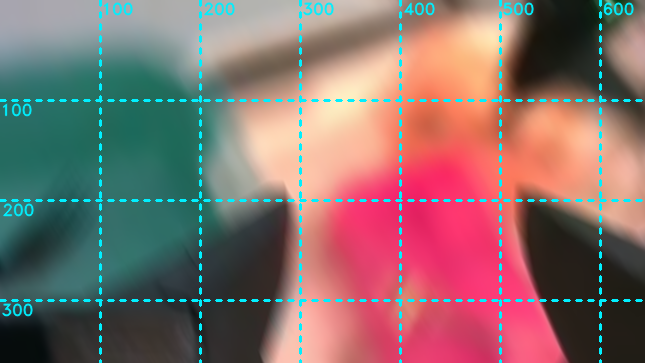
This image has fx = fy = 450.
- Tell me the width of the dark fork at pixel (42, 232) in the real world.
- 2.7 cm
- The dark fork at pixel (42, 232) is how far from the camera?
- 28.1 cm
